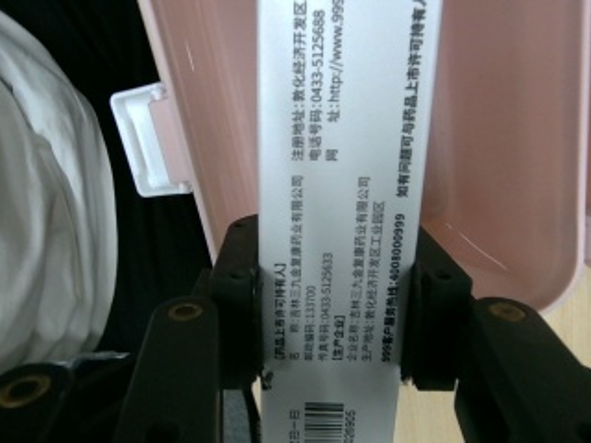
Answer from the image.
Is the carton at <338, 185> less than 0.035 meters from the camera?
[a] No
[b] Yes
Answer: a
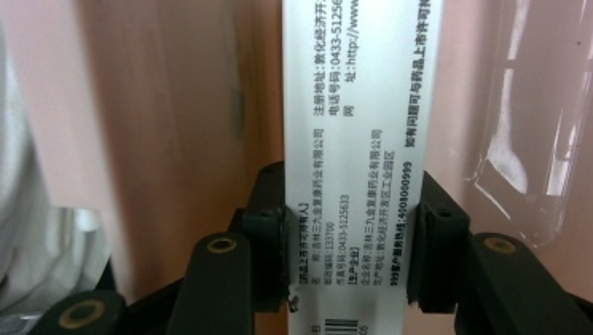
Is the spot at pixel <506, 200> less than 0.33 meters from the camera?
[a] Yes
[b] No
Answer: a
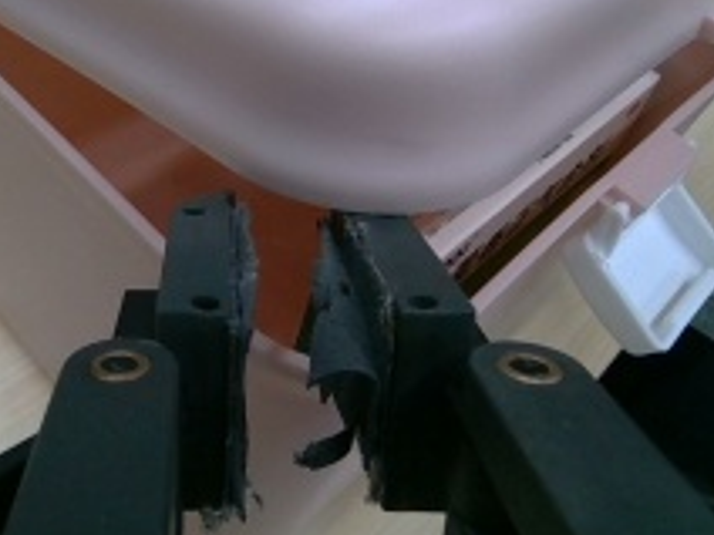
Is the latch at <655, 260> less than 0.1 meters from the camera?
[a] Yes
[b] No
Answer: b
